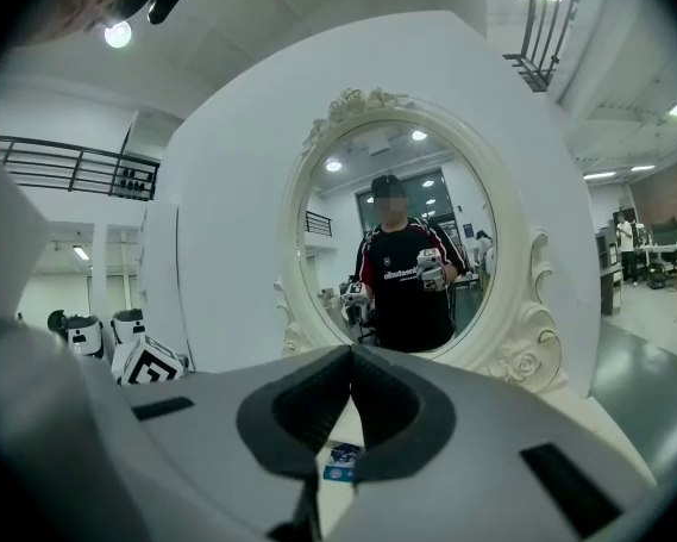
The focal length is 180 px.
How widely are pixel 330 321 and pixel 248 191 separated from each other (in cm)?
51.2

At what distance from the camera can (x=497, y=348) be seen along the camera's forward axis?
0.238 meters

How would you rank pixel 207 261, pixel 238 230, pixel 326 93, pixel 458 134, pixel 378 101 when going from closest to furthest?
1. pixel 458 134
2. pixel 378 101
3. pixel 326 93
4. pixel 238 230
5. pixel 207 261

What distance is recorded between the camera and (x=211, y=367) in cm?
86.8

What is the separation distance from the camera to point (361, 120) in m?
0.349

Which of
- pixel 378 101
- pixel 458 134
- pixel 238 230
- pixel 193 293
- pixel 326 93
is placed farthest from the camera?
pixel 193 293

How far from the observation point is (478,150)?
0.758 feet

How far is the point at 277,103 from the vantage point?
48.5 cm

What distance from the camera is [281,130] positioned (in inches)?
18.45

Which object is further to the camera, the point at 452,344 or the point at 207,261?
the point at 207,261

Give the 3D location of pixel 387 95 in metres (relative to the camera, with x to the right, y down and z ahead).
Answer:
(0.103, -0.386, 0.285)

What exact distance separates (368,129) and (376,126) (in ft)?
0.072

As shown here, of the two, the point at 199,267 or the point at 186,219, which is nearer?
the point at 199,267

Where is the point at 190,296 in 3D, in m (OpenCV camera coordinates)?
(-0.898, 0.162, 0.931)

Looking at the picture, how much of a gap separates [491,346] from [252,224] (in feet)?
2.258

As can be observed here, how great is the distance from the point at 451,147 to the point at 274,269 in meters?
0.532

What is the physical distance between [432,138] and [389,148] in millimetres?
100

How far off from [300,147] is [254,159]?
0.233m

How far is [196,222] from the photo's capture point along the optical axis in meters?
0.836

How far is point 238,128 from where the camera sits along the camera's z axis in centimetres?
62.0

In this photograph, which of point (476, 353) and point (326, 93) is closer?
point (476, 353)

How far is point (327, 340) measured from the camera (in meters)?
0.420

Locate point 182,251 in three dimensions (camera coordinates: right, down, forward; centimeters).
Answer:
(-105.3, -11.2, 100.3)
